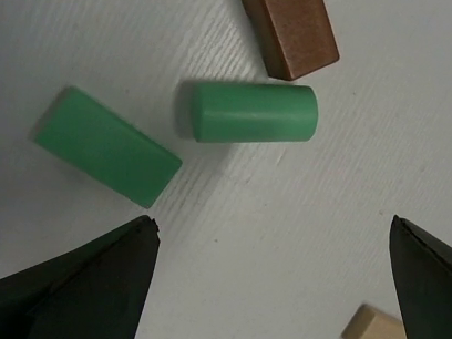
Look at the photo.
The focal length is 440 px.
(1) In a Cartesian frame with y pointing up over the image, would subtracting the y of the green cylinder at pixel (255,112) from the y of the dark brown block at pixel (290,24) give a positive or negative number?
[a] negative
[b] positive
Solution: b
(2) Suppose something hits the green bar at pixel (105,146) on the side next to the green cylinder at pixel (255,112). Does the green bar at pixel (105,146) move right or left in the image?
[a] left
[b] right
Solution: a
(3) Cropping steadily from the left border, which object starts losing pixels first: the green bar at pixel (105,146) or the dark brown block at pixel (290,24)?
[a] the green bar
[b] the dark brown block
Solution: a
